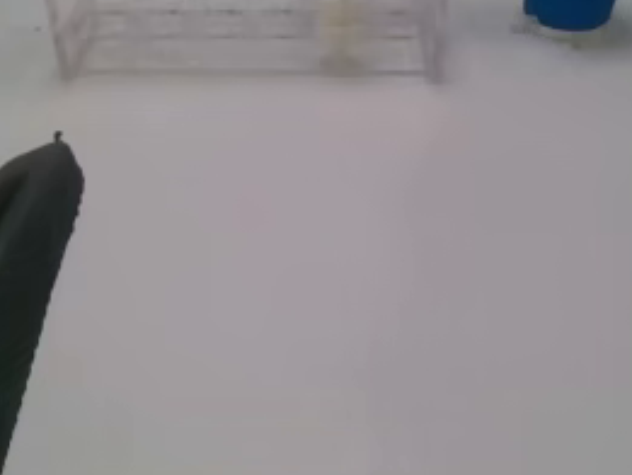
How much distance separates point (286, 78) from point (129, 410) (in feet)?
0.828

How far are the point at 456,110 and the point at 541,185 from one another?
0.081 m

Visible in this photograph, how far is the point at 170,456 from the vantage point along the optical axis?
0.289 metres

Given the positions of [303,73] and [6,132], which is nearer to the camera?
[6,132]

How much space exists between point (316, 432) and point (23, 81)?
1.038ft

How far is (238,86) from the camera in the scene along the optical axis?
48.0cm

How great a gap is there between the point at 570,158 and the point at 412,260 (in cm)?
12.3

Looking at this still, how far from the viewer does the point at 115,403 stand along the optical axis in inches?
12.07

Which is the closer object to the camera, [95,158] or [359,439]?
[359,439]

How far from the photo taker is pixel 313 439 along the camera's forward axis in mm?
294

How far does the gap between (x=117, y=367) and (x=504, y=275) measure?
0.568 feet

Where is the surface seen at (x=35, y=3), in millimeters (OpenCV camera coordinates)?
(-208, -173, 576)

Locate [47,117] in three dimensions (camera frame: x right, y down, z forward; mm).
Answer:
(-157, -70, 457)

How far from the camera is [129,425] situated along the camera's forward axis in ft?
0.981

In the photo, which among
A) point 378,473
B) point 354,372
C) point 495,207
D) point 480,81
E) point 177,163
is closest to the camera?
point 378,473

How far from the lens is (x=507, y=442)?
0.960 feet

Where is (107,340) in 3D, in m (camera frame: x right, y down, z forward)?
(-0.087, 0.043, 0.330)

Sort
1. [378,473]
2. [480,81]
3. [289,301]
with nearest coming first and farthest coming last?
[378,473], [289,301], [480,81]

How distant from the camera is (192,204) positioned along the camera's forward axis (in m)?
0.395

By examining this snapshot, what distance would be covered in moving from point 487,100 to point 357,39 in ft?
0.289

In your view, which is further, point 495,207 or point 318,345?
point 495,207

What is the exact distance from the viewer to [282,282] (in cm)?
35.5

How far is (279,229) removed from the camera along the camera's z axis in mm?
382
